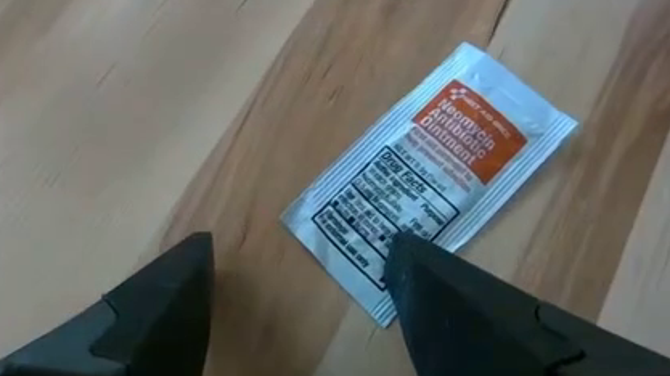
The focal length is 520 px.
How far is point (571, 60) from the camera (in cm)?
11.7
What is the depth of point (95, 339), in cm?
6.3
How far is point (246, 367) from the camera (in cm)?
10.0
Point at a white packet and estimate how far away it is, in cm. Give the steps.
Pixel: (439, 163)
Endpoints: (330, 273), (521, 83)
Apparent size = sqrt((521 - 330)^2 + (273 - 83)^2) = 269 px
Physical size ≈ 6.0 cm
Depth = focal length * physical size / apparent size = 520 * 6.0 / 269 = 11.6 cm
